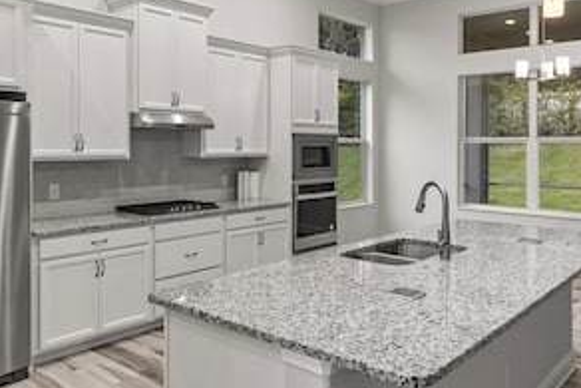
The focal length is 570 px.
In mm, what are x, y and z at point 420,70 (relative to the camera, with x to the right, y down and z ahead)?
(1566, -1507, 6751)

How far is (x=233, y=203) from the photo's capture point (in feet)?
16.4

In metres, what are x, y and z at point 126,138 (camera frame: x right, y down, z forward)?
(-1.20, -0.42, 4.07)

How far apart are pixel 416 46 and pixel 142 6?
12.5ft

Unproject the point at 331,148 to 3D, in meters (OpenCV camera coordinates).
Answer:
(0.41, -0.49, 5.78)

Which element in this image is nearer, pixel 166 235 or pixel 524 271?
pixel 524 271

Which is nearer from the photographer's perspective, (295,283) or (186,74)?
(295,283)

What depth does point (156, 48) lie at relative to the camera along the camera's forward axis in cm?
413

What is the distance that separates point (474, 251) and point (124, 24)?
2.79m

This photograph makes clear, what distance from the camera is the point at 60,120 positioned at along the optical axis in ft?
12.0

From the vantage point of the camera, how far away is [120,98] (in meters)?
3.98

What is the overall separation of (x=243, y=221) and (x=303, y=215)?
0.83 metres

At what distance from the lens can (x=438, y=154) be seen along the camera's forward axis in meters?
6.67

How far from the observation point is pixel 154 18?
409cm

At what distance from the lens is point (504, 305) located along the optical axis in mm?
1895

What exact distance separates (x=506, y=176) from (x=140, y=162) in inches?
160

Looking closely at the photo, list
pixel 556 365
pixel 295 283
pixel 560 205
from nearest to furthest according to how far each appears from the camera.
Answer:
pixel 295 283 < pixel 556 365 < pixel 560 205

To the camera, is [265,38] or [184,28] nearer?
[184,28]

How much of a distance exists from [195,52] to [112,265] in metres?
1.78

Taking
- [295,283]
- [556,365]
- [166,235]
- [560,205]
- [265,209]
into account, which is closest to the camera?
[295,283]

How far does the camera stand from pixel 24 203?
3.20 meters

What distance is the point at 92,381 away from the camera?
331 cm

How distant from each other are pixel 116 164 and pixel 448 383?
3.05 meters
